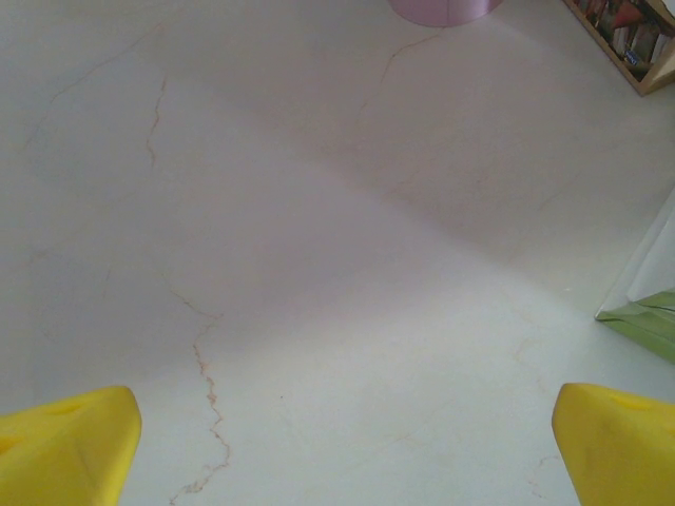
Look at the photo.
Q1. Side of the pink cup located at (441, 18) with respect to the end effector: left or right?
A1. Right.

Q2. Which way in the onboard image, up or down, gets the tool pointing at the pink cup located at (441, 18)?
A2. Up.

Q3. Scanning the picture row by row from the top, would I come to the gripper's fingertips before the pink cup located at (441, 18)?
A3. No.

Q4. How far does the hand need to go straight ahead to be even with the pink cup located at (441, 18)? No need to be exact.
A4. 30 cm.

